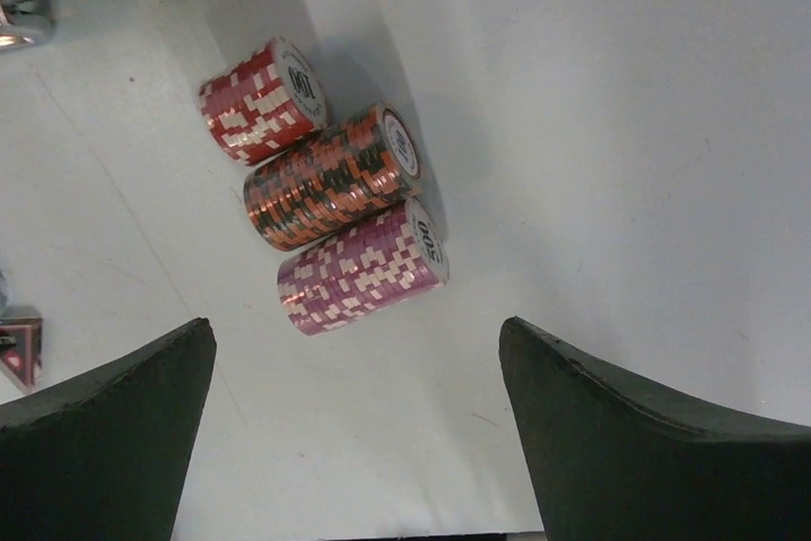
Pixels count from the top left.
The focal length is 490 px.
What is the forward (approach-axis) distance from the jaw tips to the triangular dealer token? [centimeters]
9.4
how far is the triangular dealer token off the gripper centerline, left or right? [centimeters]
24.0 left
